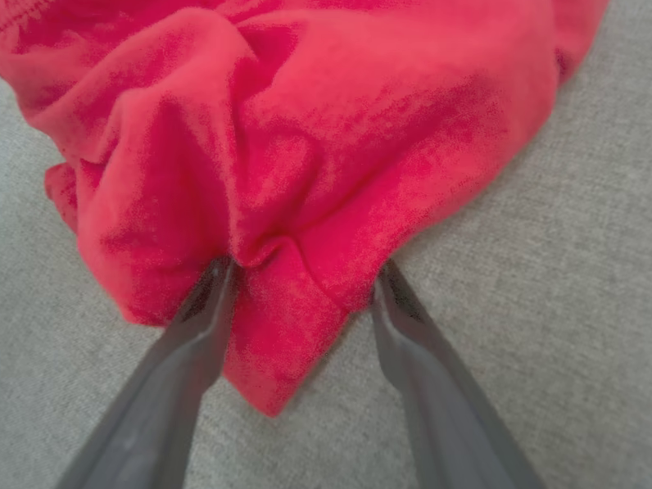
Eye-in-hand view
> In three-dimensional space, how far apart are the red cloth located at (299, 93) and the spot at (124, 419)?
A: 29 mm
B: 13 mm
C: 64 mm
C
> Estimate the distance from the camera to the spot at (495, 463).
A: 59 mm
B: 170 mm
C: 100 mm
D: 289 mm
A
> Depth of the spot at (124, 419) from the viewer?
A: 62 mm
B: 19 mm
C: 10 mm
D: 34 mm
A
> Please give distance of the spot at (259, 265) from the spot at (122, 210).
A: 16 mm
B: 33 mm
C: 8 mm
B
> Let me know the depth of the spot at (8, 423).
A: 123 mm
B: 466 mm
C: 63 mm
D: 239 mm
A
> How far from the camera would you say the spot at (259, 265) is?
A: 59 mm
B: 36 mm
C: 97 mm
C
